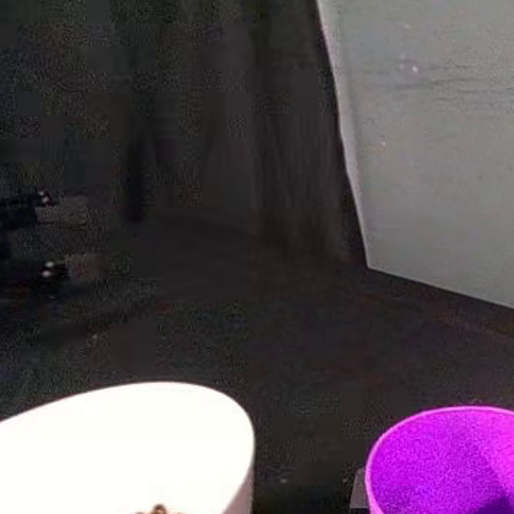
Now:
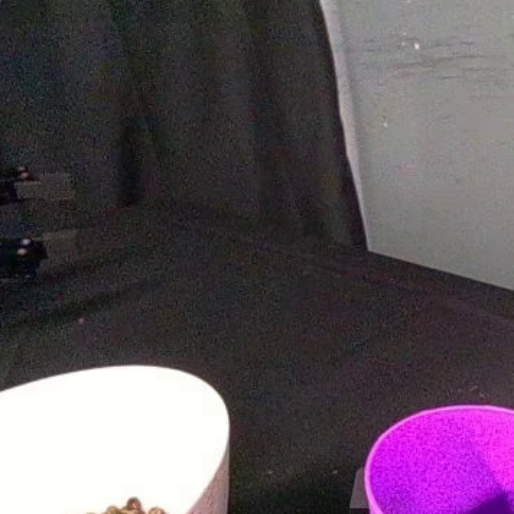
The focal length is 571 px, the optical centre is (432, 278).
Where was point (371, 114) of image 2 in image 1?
[371, 134]
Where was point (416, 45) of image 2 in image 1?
[414, 68]
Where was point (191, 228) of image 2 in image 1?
[197, 247]
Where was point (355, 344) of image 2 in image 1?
[361, 359]
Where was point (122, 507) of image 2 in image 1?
[148, 513]
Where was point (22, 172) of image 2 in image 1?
[43, 197]
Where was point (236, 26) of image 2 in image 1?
[239, 50]
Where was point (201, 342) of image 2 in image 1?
[212, 358]
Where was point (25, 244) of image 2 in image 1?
[49, 267]
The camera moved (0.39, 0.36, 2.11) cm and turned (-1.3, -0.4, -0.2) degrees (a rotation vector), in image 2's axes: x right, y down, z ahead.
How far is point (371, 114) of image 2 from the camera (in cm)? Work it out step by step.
Same point in image 1: (371, 134)
Lens distortion: small
Corrected for the turn = (371, 134) rotated by (1.3, 0.4, 0.2) degrees = (375, 120)
Parallax in y = 120 - 114 = 6 px, too small to triangulate
Estimated depth ≈ 91.4 cm
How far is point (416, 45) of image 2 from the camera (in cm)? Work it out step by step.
Same point in image 1: (414, 68)
Lens distortion: small
Corrected for the turn = (414, 68) rotated by (1.3, 0.4, 0.2) degrees = (419, 53)
Parallax in y = 53 - 45 = 8 px, too small to triangulate
Estimated depth ≈ 80.3 cm
